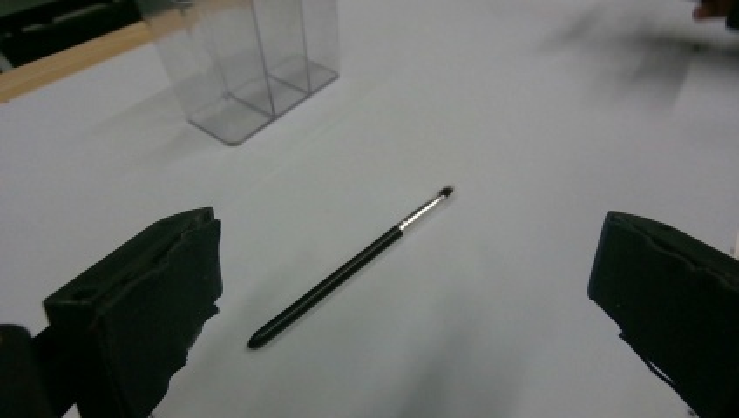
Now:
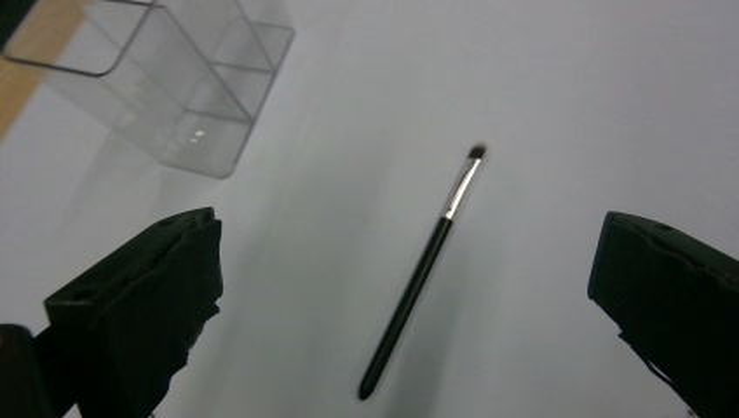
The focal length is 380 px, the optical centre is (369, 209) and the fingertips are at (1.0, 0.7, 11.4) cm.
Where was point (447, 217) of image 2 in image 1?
[399, 228]
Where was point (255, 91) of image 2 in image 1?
[288, 100]
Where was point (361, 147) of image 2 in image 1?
[352, 161]
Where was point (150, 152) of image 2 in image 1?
[185, 111]
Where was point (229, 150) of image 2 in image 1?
[246, 129]
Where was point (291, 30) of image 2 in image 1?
[336, 74]
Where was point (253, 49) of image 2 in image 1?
[301, 76]
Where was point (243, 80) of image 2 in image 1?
[283, 91]
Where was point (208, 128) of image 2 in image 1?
[239, 110]
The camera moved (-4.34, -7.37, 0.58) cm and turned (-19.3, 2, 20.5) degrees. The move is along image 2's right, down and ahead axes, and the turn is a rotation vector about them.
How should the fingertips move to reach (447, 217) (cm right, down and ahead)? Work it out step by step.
Same point in image 1: (399, 228)
Lens distortion: small
Corrected for the turn = (399, 228) rotated by (19.3, -2, -20.5) degrees = (368, 90)
Parallax in y = 90 - 217 = -127 px
Pixels from centre = 90 - 209 = -119 px
Depth = (focal length * move down - pixels from centre * move ahead) / parallax = (380 * (-7.37) - (-119) * 0.58) / (-127) = (-2800.6 - (-69.02)) / (-127) = -2731.58 / (-127) = 21.5 cm
Right of the camera = (x - centre x) * depth / focal length = (447 - 369) * 21.5 / 380 = 4.4 cm
Down from the camera = (y - centre y) * depth / focal length = (217 - 209) * 21.5 / 380 = 0.5 cm
Offset = (right, down, depth) - fingertips = (4.4, 0.5, 21.5) - (1.0, 0.7, 11.4) = (3.4, -0.2, 10.1) cm
Between the fingers? no
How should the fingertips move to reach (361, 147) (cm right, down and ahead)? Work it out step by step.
Same point in image 1: (352, 161)
Lens distortion: small
Corrected for the turn = (352, 161) rotated by (19.3, -2, -20.5) degrees = (294, 35)
Parallax in y = 35 - 147 = -112 px
Pixels from centre = 35 - 209 = -174 px
Depth = (focal length * move down - pixels from centre * move ahead) / parallax = (380 * (-7.37) - (-174) * 0.58) / (-112) = (-2800.6 - (-100.92)) / (-112) = -2699.68 / (-112) = 24.1 cm
Right of the camera = (x - centre x) * depth / focal length = (361 - 369) * 24.1 / 380 = -0.5 cm
Down from the camera = (y - centre y) * depth / focal length = (147 - 209) * 24.1 / 380 = -3.9 cm
Offset = (right, down, depth) - fingertips = (-0.5, -3.9, 24.1) - (1.0, 0.7, 11.4) = (-1.5, -4.6, 12.7) cm
Between the fingers? no
